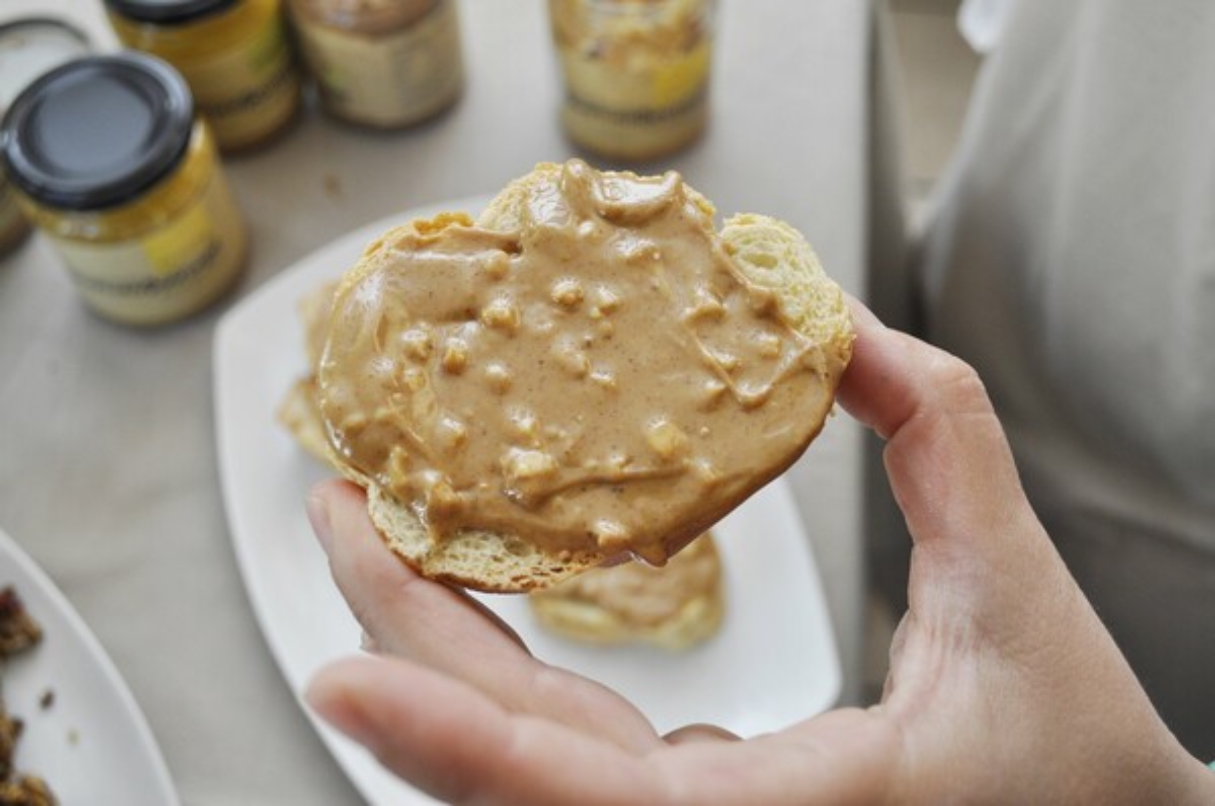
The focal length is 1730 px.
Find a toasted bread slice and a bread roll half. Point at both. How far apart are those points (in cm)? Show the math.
Toasted bread slice: pixel (521, 549), depth ~ 32.1 cm
Bread roll half: pixel (576, 375), depth ~ 31.7 cm
Difference across the image ~ 3.4 cm
Depth difference = 32.1 - 31.7 = 0.4 cm
Straight-line distance = sqrt(difference across the image**2 + depth difference**2) = sqrt(3.4**2 + 0.4**2) = 3.4 cm
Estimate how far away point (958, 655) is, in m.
0.31
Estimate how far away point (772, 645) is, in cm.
43.6
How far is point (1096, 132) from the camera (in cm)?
43.7
